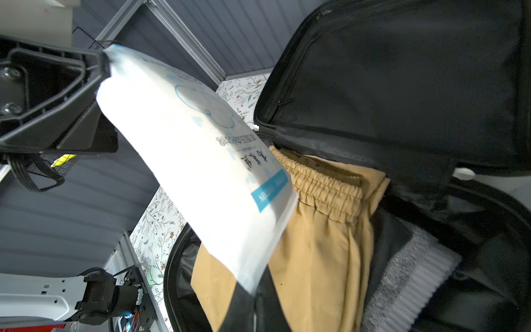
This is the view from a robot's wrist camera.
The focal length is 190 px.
Q1. Measured horizontally, which side edge of the photo is a longer distance from the luggage: left or right?
A1. left

Q2. If the camera pans steadily, which direction, right or left, makes the luggage drop out of view soonest?
A2. left

Q3. Dragging both straight at the camera, does the white packet at [220, 174] reach it before the luggage?
A3. yes

